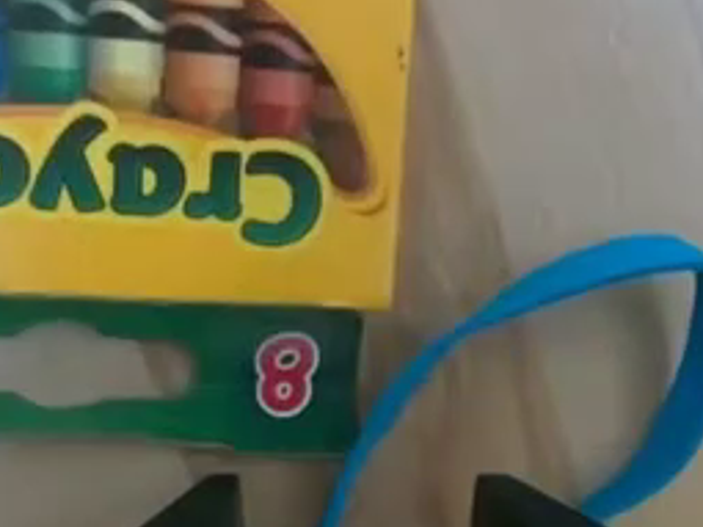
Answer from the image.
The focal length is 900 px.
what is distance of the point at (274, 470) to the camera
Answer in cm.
The point at (274, 470) is at a depth of 10.6 cm.
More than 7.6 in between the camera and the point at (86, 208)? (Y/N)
N.
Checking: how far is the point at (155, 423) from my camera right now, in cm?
The camera sees the point at (155, 423) at a depth of 9.9 cm.
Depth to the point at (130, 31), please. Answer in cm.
From the viewpoint of this photo, the point at (130, 31) is 9.0 cm away.
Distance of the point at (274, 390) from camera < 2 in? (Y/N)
N.
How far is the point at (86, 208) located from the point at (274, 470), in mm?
A string stretched from the point at (86, 208) to the point at (274, 470) would measure 39 mm.
